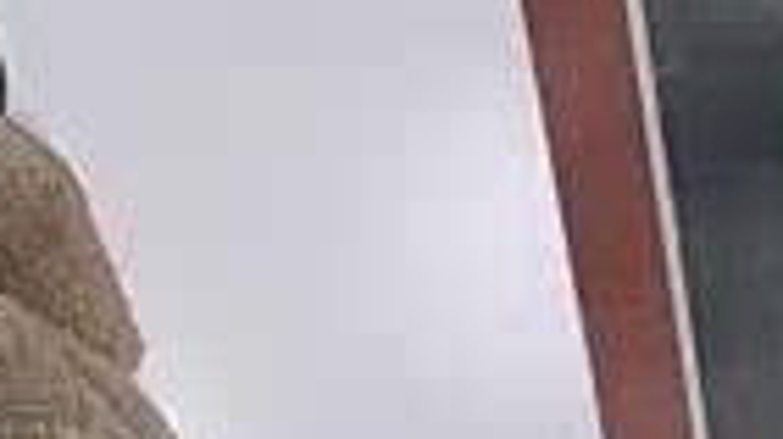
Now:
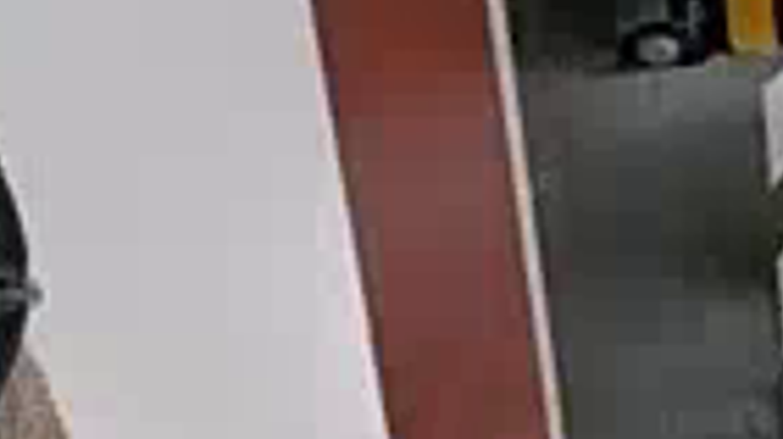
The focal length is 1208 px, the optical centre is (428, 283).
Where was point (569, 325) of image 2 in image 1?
[694, 212]
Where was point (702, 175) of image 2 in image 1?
out of view
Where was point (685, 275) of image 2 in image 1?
out of view
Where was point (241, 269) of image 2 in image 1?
[430, 134]
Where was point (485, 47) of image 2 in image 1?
out of view
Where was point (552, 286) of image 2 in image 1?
[676, 172]
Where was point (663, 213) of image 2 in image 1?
out of view
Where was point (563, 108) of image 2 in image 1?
out of view
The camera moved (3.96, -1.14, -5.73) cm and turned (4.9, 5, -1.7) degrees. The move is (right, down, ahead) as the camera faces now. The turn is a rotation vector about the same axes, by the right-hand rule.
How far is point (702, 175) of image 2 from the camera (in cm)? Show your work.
In image 1: out of view, so can't triangulate
Depth: about 503.8 cm
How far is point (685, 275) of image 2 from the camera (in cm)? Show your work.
In image 1: out of view, so can't triangulate
Depth: about 469.3 cm
